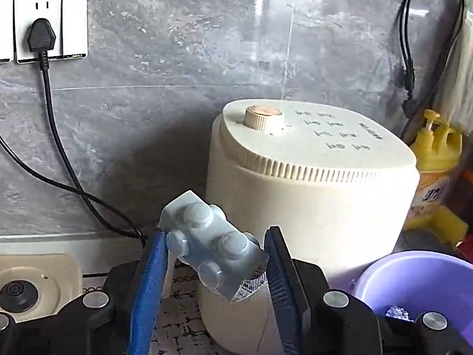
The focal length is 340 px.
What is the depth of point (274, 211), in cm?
25.7
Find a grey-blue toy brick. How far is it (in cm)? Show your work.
Location: (211, 250)
Opposite edges: (191, 267), (233, 226)
Apparent span = √((233 - 191)² + (267 - 226)²) = 59 px
Physical span ≈ 2.1 cm
Distance from the camera = focal length × physical span / apparent span = 340 × 2.1 / 59 = 12.1 cm
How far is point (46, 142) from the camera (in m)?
0.390
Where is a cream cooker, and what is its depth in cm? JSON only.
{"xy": [312, 206], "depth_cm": 25.0}
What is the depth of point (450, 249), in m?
0.533
